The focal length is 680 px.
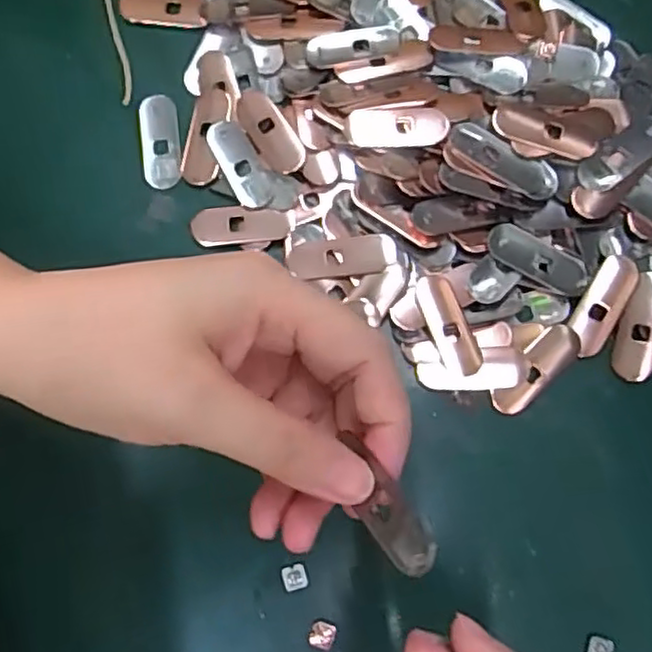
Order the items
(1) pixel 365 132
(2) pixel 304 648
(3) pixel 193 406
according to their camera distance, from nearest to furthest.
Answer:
(3) pixel 193 406, (2) pixel 304 648, (1) pixel 365 132

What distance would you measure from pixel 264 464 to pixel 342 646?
0.497ft

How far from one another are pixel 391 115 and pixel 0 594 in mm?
287

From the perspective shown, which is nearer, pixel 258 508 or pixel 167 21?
pixel 258 508

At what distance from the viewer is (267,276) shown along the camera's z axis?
0.19m

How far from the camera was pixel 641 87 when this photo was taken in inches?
13.58

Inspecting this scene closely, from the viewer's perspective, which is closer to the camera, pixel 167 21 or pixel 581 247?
pixel 581 247

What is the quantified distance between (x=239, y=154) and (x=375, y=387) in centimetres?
18.8

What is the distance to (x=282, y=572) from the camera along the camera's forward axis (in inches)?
11.90

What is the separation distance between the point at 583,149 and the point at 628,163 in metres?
0.02

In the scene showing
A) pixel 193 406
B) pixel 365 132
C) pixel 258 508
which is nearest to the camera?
pixel 193 406

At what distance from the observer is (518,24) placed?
34.7 centimetres

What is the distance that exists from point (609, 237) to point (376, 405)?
187 millimetres

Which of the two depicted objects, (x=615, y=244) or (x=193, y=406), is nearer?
(x=193, y=406)

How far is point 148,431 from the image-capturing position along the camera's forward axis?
0.18 meters

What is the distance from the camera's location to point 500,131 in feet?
1.07

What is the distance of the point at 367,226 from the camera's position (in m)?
0.33

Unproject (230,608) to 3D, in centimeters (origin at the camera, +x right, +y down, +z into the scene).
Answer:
(-4.2, 12.5, 30.3)

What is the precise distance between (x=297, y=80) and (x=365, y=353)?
0.21 metres

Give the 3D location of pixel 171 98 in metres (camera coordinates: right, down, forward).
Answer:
(-0.080, -0.118, 0.352)

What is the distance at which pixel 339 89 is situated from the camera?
33.9 centimetres

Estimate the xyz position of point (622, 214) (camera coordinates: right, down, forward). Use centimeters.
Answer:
(14.0, -5.3, 32.2)

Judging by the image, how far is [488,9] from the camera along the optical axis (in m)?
0.35
